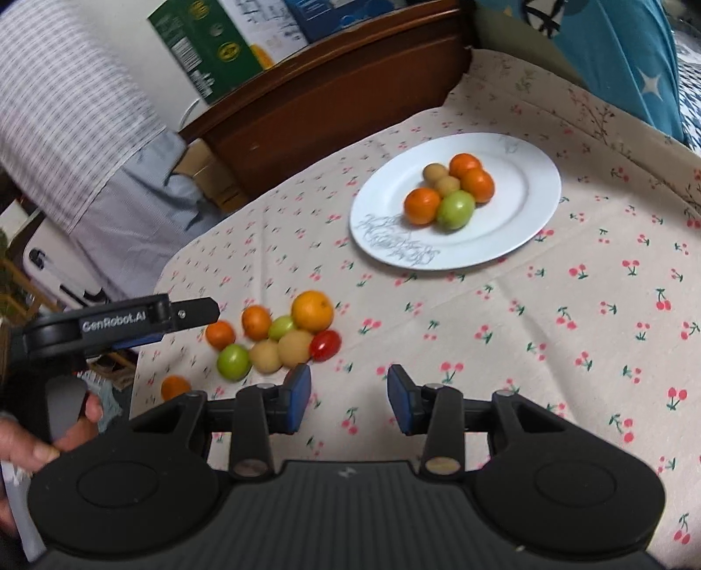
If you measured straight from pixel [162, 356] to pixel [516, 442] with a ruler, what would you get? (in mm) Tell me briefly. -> Measured in 3D, the distance from pixel [162, 356] to pixel [516, 442] is 395 mm.
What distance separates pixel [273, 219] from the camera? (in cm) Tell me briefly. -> Relative to the camera, pixel [273, 219] sits at a depth of 41.7 cm.
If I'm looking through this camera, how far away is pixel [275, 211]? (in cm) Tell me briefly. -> Pixel [275, 211] lies at roughly 42.8 cm from the camera.
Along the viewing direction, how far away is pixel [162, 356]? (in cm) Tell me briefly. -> Relative to the camera, pixel [162, 356] sits at a depth of 35.1 cm.
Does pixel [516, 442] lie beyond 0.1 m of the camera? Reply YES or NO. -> NO
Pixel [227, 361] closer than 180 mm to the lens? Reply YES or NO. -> NO
